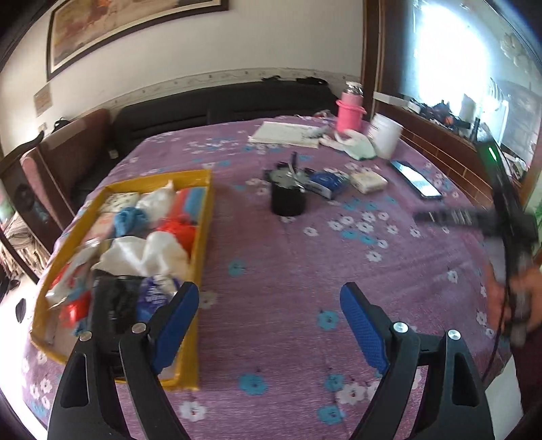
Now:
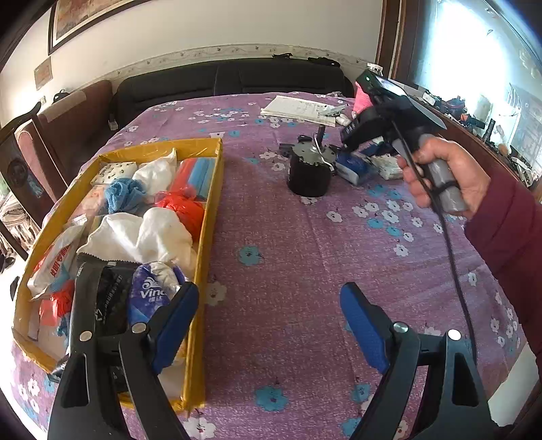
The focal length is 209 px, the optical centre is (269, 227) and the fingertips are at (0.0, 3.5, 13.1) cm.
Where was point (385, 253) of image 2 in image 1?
[358, 259]
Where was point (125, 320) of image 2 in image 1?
[134, 320]
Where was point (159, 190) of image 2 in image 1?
[159, 217]
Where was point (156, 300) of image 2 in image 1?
[159, 303]
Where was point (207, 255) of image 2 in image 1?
[200, 269]
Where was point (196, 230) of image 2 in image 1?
[191, 249]
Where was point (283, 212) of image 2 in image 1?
[264, 230]
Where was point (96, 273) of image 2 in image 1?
[110, 284]
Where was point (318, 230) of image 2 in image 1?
[295, 244]
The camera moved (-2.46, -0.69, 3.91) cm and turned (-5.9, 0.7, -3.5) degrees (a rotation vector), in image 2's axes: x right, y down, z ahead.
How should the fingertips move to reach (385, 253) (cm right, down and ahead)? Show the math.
Same point in image 1: (358, 259)
Lens distortion: too large to triangulate
Estimated depth ≈ 20.8 cm
Right of the camera ≈ 13.0 cm
Down from the camera ≈ 2.9 cm
From the fingertips = (right, down, depth) − fingertips = (13.0, 2.9, 20.8) − (0.0, 3.5, 13.1) = (13.0, -0.6, 7.7) cm
Would the fingertips close on that exact spot? no
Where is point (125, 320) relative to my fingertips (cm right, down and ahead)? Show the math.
Same point in image 1: (134, 320)
Lens distortion: large, but it has little effect on this depth
With the camera's turn undone = (134, 320) rotated by (5.9, -0.7, 3.5) degrees = (131, 288)
Disparity in y = 288 − 320 = -32 px
Pixels from centre = 288 − 227 = 61 px
Depth = (focal length × move down − pixels from centre × move ahead) / disparity = (209 × (-0.69) − 61 × 3.91) / (-32) = (-144.21 − 238.51) / (-32) = -382.72 / (-32) = 12.0 cm
Right of the camera ≈ -11.0 cm
Down from the camera ≈ 7.2 cm
From the fingertips = (right, down, depth) − fingertips = (-11.0, 7.2, 12.0) − (0.0, 3.5, 13.1) = (-11.0, 3.7, -1.1) cm
Would the fingertips close on that exact spot? no
